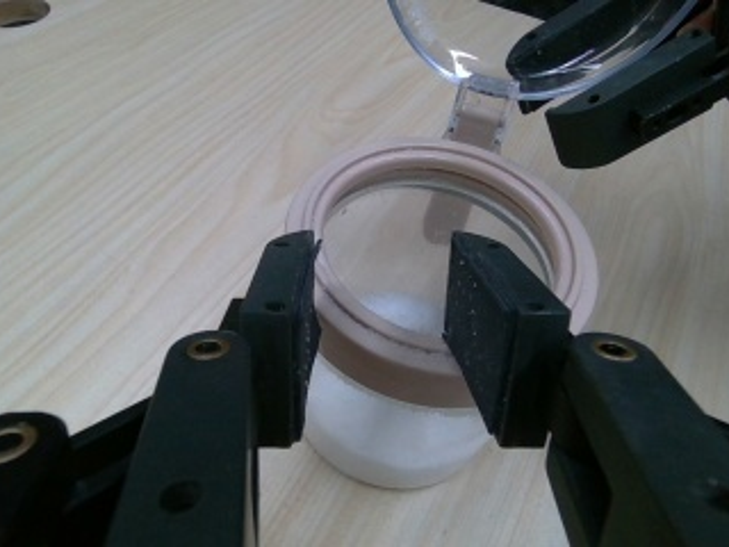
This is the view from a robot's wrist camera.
If I'm looking through this camera, how far away is the point at 718,26 (m)?
=> 0.145 m.
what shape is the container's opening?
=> Round, like a ring
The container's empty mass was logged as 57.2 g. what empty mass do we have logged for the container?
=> The container's logged empty mass is 57.2 g.
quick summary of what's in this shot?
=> A black gripper is positioned at an open clear container with a pinkish rim and flip lid on a light wood-grain surface, with another black gripper near the lid.
